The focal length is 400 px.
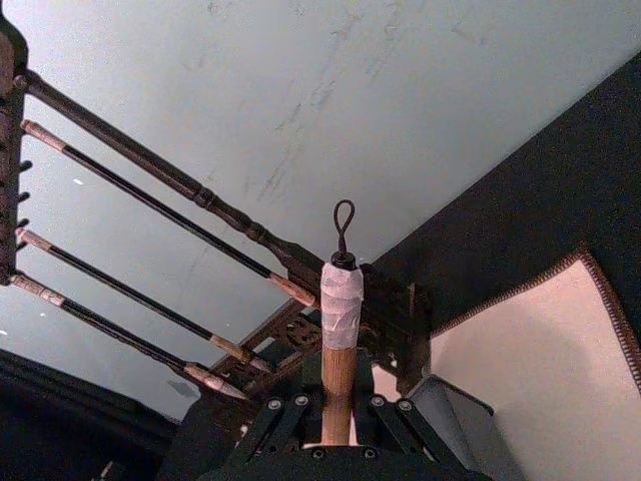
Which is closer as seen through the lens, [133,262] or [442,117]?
[442,117]

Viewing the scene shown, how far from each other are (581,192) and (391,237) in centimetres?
22.2

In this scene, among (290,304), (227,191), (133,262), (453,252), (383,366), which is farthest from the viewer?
(133,262)

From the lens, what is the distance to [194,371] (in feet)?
1.366

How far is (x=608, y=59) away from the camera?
299mm

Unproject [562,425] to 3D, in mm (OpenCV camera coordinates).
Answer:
(119, 90, 190)

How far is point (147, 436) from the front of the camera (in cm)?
100.4

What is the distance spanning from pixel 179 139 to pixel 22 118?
0.182 m

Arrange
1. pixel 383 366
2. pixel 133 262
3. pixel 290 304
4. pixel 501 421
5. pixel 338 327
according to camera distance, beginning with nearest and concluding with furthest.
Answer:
pixel 338 327 < pixel 501 421 < pixel 383 366 < pixel 290 304 < pixel 133 262

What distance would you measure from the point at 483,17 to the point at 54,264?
2.296 ft

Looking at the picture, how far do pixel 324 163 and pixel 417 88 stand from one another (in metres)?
0.120

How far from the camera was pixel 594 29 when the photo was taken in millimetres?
289

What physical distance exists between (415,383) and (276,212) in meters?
0.267

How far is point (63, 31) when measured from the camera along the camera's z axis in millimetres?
375

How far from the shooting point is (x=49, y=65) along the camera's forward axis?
0.402 m

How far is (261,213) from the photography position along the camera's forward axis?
0.481 meters

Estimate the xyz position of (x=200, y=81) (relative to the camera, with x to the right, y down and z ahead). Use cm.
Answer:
(-11.4, -15.5, 38.1)

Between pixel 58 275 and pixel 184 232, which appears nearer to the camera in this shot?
pixel 184 232

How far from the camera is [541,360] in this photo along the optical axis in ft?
0.719

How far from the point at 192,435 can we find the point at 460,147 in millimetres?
734

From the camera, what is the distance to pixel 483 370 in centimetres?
25.0

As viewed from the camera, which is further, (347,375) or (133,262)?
(133,262)

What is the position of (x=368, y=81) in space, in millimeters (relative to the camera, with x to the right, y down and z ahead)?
(44, -141, 349)
